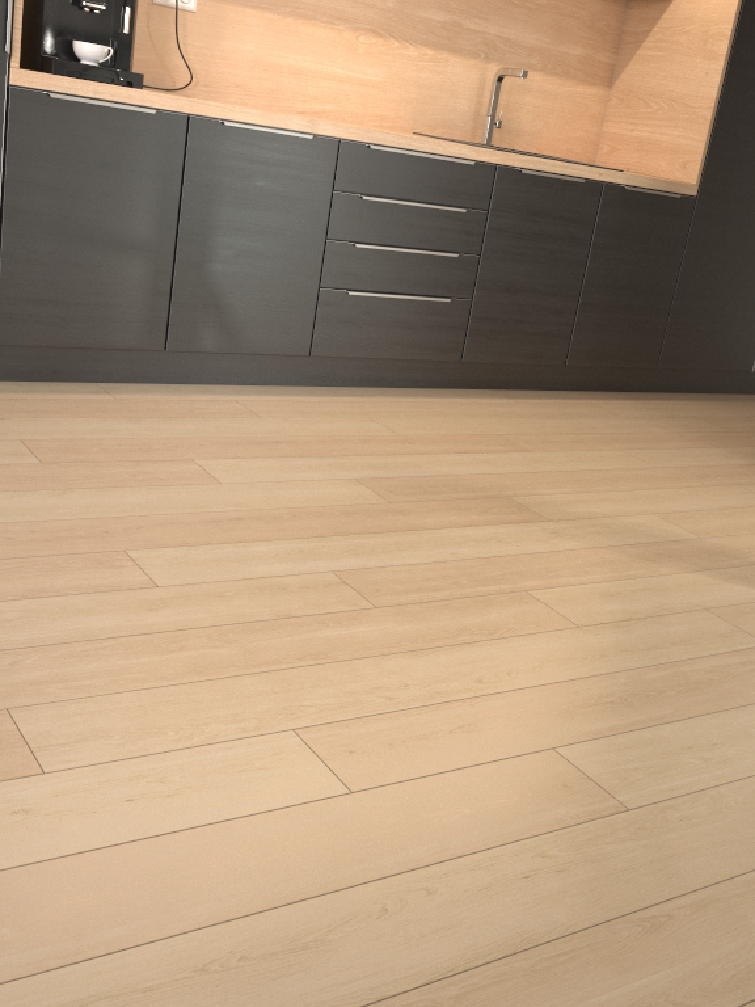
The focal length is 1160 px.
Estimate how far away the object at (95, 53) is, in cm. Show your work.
Edge pixels: (71, 48), (112, 56)
True span ≈ 11.4 cm
Apparent span = √((112 − 71)² + (56 − 48)²) = 42 px
Distance from the camera = focal length × true span / apparent span = 1160 × 11.4 / 42 = 314.9 cm
